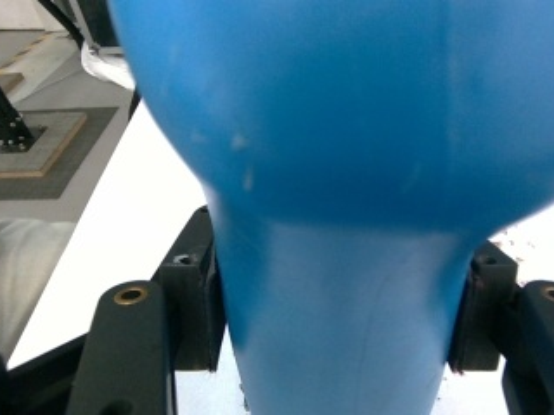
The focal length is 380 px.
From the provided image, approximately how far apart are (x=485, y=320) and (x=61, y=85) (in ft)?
7.166

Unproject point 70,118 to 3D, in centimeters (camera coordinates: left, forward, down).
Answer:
(85.9, 157.6, -37.1)

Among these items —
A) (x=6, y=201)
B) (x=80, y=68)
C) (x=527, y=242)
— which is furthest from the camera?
(x=80, y=68)

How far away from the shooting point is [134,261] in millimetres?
211

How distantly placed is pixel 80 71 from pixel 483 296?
2.288 m

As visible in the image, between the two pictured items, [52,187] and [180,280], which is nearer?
[180,280]

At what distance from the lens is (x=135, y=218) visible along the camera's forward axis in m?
0.235

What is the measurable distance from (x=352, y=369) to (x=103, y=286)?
0.554 ft

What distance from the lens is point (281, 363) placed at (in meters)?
0.073

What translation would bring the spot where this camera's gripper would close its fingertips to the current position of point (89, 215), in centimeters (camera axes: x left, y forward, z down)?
(13.0, 12.9, -0.1)

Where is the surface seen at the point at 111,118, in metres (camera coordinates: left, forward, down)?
(0.698, 1.601, -0.377)

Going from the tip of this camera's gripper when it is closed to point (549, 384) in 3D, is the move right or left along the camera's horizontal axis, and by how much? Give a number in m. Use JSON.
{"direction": "right", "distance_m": 0.029}

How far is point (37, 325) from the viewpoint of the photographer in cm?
18.6

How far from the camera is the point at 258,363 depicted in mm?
77

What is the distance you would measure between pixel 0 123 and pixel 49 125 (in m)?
0.173

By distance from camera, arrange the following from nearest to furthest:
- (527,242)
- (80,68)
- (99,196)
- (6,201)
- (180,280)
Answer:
(180,280) < (527,242) < (99,196) < (6,201) < (80,68)

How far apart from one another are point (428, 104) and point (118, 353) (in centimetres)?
5.3

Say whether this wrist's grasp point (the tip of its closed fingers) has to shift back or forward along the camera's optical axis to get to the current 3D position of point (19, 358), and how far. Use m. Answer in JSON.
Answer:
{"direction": "forward", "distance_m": 0.062}

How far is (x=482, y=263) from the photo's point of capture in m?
0.076

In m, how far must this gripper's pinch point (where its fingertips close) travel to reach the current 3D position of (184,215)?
0.140

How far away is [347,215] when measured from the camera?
0.156 feet

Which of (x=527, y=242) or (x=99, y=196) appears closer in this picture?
(x=527, y=242)

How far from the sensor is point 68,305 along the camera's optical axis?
19.3 centimetres

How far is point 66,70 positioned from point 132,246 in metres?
2.177

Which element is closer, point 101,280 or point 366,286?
point 366,286

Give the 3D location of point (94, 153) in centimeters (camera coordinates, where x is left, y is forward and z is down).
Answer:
(68.8, 143.0, -20.6)

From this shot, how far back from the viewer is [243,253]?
0.199ft
